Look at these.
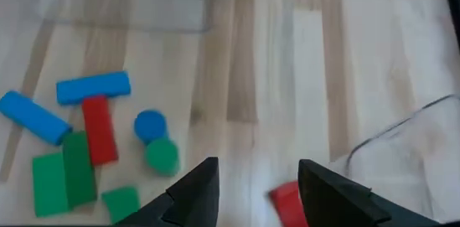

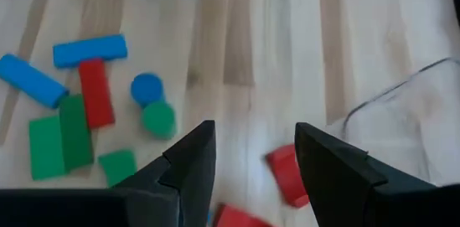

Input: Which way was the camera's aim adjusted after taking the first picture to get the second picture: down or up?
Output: down
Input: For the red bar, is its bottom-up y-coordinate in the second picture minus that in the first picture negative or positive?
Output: positive
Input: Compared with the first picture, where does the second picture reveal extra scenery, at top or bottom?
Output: bottom
